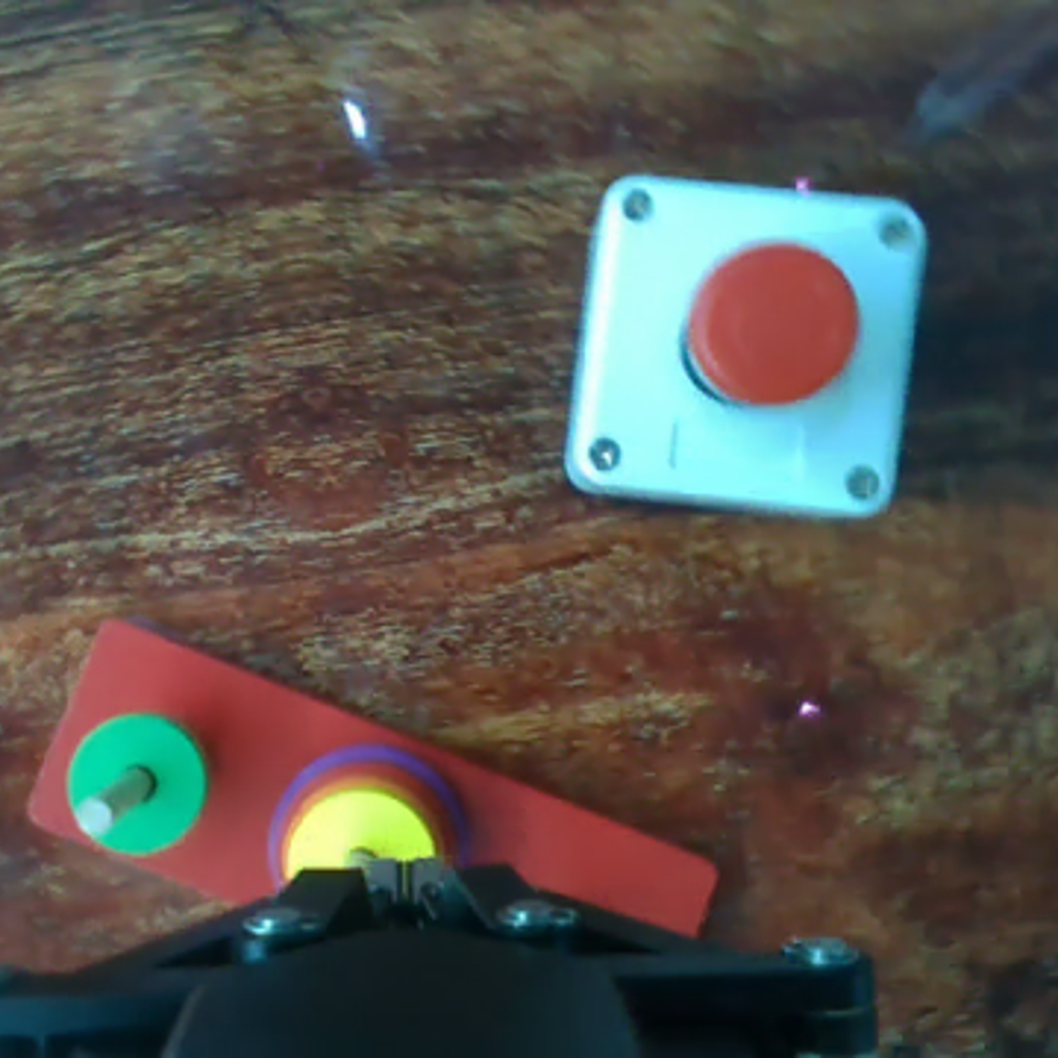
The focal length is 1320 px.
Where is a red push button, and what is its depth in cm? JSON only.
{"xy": [745, 348], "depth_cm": 26.7}
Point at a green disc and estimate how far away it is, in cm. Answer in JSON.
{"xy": [133, 786], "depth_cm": 31.2}
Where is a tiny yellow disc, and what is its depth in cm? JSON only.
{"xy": [336, 830], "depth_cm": 32.2}
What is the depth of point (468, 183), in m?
0.365
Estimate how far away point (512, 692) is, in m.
0.361
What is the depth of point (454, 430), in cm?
36.4
